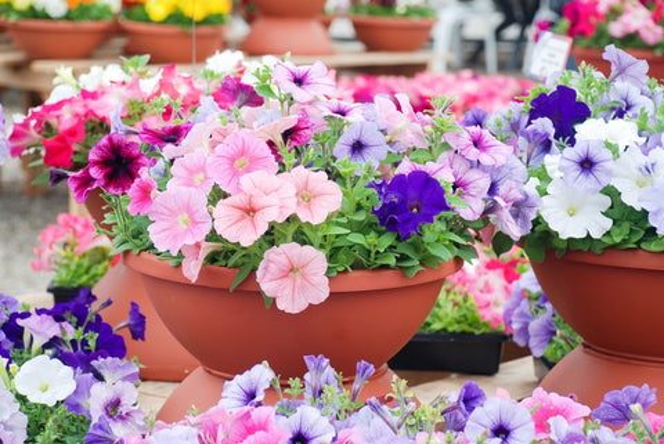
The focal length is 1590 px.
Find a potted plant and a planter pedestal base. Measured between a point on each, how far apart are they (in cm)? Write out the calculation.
Potted plant: pixel (311, 234), depth ≈ 160.9 cm
Planter pedestal base: pixel (215, 382), depth ≈ 176.0 cm
Offset across the image ≈ 19.7 cm
Depth offset = 176.0 - 160.9 = 15.1 cm
Straight-line distance = √(offset across the image² + depth offset²) = √(19.7² + 15.1²) = 24.8 cm
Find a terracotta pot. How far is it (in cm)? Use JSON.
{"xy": [282, 334], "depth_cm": 167.0}
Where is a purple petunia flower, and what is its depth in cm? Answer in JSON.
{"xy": [408, 202], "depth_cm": 161.5}
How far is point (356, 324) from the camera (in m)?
1.674
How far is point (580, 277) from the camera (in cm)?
177.1
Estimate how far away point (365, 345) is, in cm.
170.1
